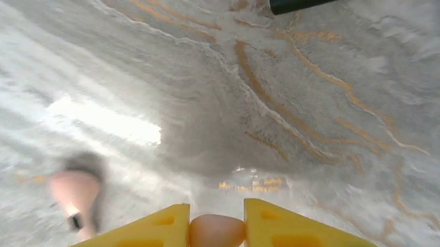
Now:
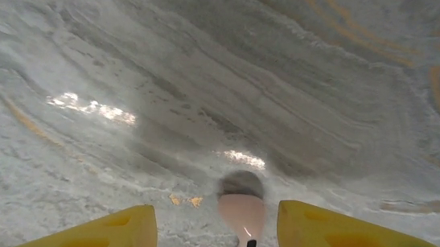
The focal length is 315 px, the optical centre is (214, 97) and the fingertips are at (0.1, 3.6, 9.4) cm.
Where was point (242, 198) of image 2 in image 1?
[74, 175]
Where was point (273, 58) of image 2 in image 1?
[82, 34]
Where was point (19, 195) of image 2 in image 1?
out of view
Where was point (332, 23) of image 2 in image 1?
out of view
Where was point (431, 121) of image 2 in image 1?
[248, 97]
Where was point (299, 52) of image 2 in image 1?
[108, 29]
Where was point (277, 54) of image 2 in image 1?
[87, 30]
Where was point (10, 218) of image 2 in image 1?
out of view
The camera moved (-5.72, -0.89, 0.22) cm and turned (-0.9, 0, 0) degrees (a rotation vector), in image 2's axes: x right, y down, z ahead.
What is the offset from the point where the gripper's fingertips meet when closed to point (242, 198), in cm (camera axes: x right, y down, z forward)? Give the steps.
In image 1: (74, 175)
Lens distortion: small
Without the rotation = (74, 175) rotated by (0.9, 0, 0) degrees = (75, 170)
Disparity in x = 75 − 242 = -167 px
Pixels from centre = 75 − 214 = -139 px
Depth = (focal length × move right − pixels from centre × move ahead) / disparity = (315 × (-5.72) − (-139) × 0.22) / (-167) = (-1801.8 − (-30.58)) / (-167) = -1771.22 / (-167) = 10.6 cm
Right of the camera = (x − centre x) × depth / focal length = (242 − 214) × 10.6 / 315 = 0.9 cm
Down from the camera = (y − centre y) × depth / focal length = (198 − 97) × 10.6 / 315 = 3.4 cm
From the fingertips = (right, down, depth) − fingertips = (0.9, 3.4, 10.6) − (0.1, 3.6, 9.4) = (0.8, -0.2, 1.2) cm
Is that point where the fingertips would close? maybe
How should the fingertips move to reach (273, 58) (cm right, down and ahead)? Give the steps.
In image 1: (82, 34)
Lens distortion: small
Without the rotation = (82, 34) rotated by (0.9, 0, 0) degrees = (82, 29)
Disparity in x = 82 − 273 = -191 px
Pixels from centre = 82 − 214 = -132 px
Depth = (focal length × move right − pixels from centre × move ahead) / disparity = (315 × (-5.72) − (-132) × 0.22) / (-191) = (-1801.8 − (-29.04)) / (-191) = -1772.76 / (-191) = 9.3 cm
Right of the camera = (x − centre x) × depth / focal length = (273 − 214) × 9.3 / 315 = 1.7 cm
Down from the camera = (y − centre y) × depth / focal length = (58 − 97) × 9.3 / 315 = -1.2 cm
From the fingertips = (right, down, depth) − fingertips = (1.7, -1.2, 9.3) − (0.1, 3.6, 9.4) = (1.6, -4.8, -0.1) cm
Is that point where the fingertips would close? no
